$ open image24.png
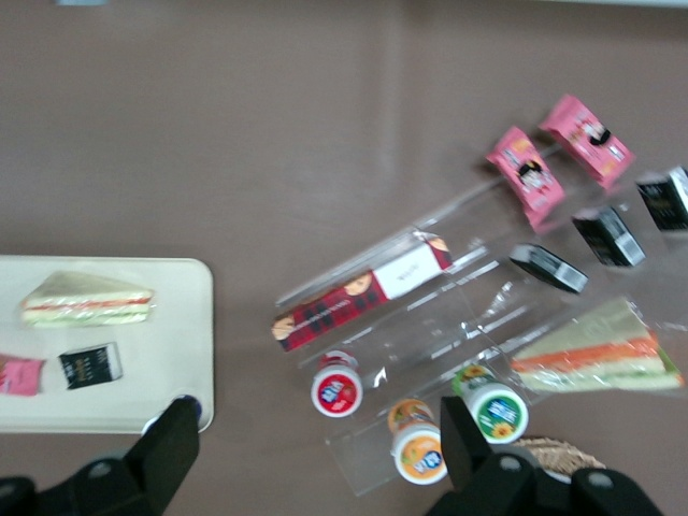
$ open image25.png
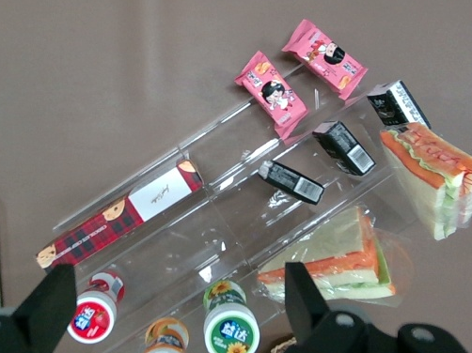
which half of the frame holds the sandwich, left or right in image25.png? right
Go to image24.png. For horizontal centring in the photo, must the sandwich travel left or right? right
